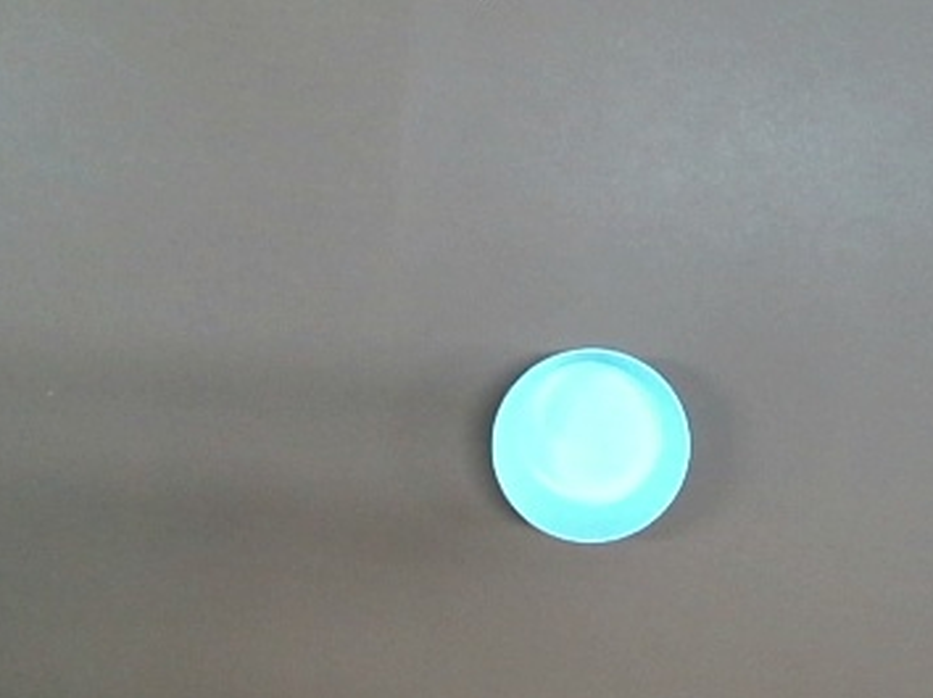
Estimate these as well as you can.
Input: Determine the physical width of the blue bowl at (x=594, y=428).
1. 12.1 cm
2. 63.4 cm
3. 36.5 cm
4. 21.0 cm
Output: 1
